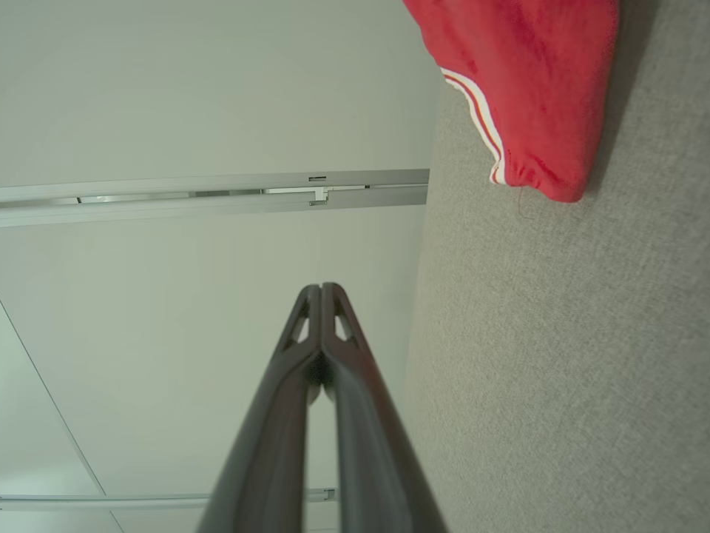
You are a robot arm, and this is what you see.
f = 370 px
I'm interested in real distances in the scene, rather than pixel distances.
What's the straight distance from pixel <614, 140> over to pixel <674, 125>?
1.0 inches.

Estimate the distance between the camera and pixel <614, 140>.
6.4 inches.

Give me the direct distance from pixel <626, 228> to pixel <626, 96>.
2.1 inches.

If you stretched a string from pixel <703, 83> straight to pixel <606, 245>, how long would it be?
2.6 inches.

How far is pixel <626, 96> from where the picture was taken?
6.1 inches.

